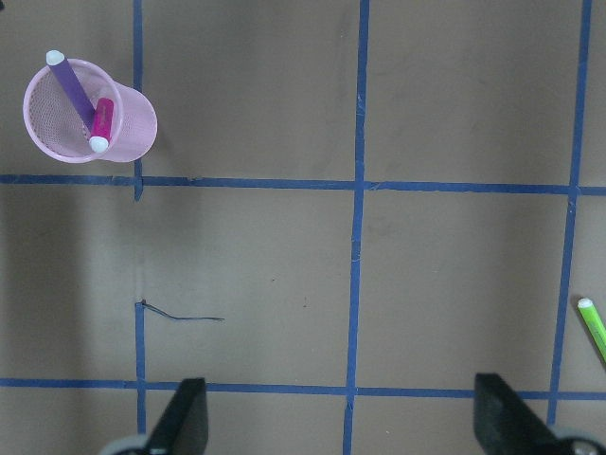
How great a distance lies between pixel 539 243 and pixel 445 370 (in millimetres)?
180

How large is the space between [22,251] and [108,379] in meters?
0.178

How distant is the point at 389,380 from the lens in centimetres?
51.5

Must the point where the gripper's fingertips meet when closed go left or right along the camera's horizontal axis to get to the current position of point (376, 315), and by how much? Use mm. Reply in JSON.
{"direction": "right", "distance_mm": 70}

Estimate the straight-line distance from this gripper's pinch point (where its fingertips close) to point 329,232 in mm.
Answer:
340

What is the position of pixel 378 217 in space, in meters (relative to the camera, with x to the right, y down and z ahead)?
(0.082, -0.011, 0.494)

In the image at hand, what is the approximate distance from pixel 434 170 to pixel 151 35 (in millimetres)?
340

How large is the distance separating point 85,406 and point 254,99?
1.345ft

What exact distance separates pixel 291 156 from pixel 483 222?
227 mm

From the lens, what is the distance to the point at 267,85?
1.571 feet

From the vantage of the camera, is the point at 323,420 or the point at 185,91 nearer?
the point at 185,91

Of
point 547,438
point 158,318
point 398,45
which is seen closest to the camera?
point 547,438

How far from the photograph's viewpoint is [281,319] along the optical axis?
0.508 metres

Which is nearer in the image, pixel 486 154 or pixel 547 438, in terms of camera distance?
pixel 547 438

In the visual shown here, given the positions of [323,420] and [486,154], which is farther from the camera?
[323,420]

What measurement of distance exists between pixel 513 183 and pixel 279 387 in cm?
35.3

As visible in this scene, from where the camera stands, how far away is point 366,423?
0.521 meters

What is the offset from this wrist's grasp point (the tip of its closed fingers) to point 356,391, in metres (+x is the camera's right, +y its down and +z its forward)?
(0.049, 0.135, 0.356)

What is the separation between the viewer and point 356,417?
52.0 cm

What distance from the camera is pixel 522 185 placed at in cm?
48.9

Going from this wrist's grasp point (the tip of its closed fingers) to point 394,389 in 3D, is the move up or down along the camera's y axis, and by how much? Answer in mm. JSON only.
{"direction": "down", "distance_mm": 131}

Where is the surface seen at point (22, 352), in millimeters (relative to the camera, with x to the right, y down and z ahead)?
(-333, 146, 515)

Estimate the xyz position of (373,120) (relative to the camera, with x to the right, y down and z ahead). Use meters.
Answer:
(0.075, -0.117, 0.482)

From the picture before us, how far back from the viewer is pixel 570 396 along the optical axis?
1.689ft

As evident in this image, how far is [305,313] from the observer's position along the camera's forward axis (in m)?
0.507

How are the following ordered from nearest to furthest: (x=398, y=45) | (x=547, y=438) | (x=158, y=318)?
1. (x=547, y=438)
2. (x=398, y=45)
3. (x=158, y=318)

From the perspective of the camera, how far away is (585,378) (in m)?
0.512
